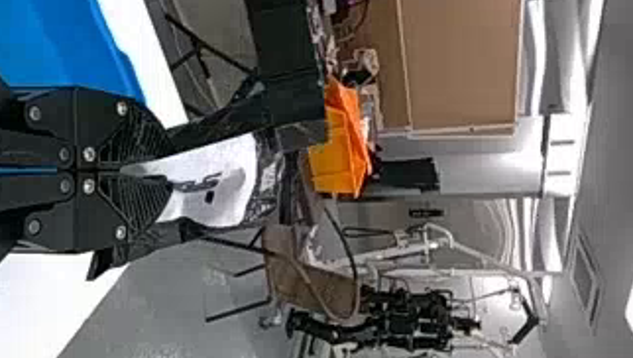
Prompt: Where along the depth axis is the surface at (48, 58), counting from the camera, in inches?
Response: 17.8 inches.

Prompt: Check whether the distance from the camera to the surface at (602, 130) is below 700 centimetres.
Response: Yes.

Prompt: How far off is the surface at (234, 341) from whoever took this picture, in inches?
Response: 99.0 inches.

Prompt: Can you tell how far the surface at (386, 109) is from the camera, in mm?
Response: 3760 millimetres.

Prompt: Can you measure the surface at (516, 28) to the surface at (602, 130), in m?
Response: 1.622 metres.

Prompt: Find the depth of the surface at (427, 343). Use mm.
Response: 3100 millimetres.

